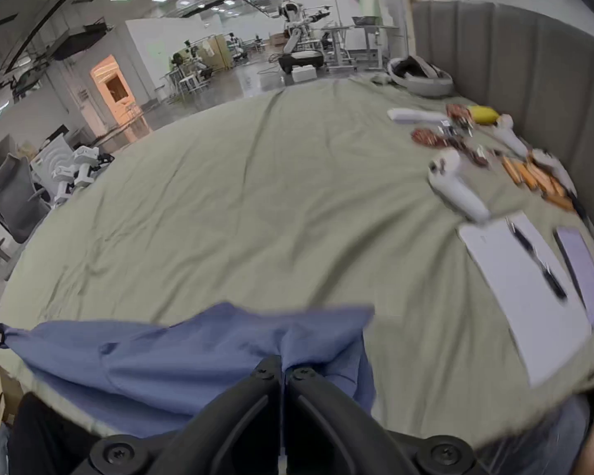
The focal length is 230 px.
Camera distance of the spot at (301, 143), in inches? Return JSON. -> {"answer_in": 18.6}
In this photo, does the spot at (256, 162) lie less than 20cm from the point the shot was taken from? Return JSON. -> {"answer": false}
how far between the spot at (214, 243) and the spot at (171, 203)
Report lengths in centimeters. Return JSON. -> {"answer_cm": 18.2}
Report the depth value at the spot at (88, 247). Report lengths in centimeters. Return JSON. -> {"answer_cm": 40.6}
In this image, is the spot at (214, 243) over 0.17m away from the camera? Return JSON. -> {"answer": true}
